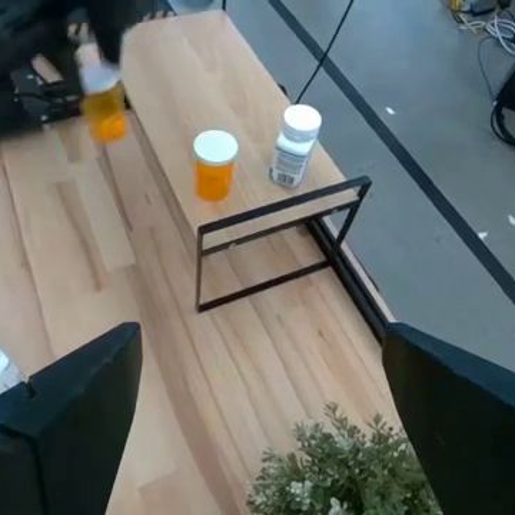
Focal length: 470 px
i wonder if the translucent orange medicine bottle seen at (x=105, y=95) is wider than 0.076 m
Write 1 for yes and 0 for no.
0
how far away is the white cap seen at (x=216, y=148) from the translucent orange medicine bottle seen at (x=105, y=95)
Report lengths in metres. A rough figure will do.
approx 0.12 m
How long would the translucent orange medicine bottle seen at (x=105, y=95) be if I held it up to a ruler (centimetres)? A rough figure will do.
Maybe 8 cm.
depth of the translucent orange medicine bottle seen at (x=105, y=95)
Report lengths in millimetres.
Approximately 452 mm.
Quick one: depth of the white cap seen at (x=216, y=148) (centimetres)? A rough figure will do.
Approximately 47 cm.
